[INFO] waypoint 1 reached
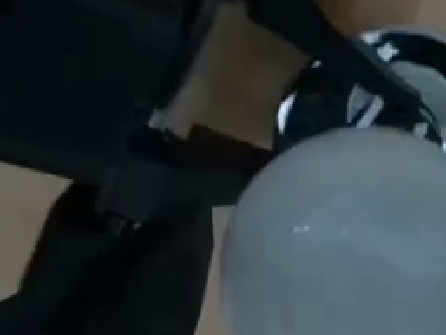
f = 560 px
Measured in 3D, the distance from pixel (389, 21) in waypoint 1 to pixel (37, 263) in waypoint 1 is 6.1 in.
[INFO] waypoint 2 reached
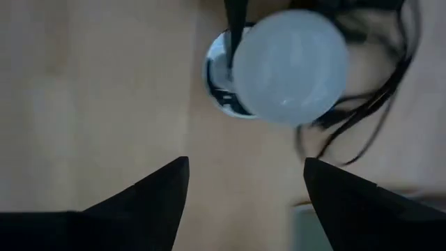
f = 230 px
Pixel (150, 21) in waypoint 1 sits 5.1 in from the camera.
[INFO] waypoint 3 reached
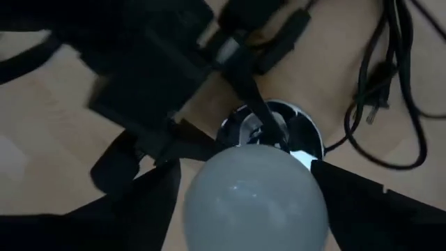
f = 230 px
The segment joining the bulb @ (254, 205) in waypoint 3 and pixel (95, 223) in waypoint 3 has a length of 2.1 in.
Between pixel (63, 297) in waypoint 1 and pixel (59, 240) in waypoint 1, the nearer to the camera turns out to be pixel (63, 297) in waypoint 1.
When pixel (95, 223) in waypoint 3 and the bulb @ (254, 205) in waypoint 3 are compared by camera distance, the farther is the bulb @ (254, 205) in waypoint 3.
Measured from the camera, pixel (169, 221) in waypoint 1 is 3.7 in away.
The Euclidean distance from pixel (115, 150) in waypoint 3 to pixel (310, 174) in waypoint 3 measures 4.9 in.
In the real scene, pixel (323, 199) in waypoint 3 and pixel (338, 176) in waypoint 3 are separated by 0.5 in, point to point.
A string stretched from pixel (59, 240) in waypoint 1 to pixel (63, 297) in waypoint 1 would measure 4.8 in.
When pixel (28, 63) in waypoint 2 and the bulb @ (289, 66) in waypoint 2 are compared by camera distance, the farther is pixel (28, 63) in waypoint 2.
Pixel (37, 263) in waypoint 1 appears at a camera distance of 7.7 in.
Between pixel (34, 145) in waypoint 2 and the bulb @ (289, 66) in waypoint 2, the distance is 11.7 in.
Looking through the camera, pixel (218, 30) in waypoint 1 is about 9.6 in away.
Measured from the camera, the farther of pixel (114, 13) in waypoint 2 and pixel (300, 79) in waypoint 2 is pixel (114, 13) in waypoint 2.
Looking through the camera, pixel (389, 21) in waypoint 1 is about 8.6 in away.
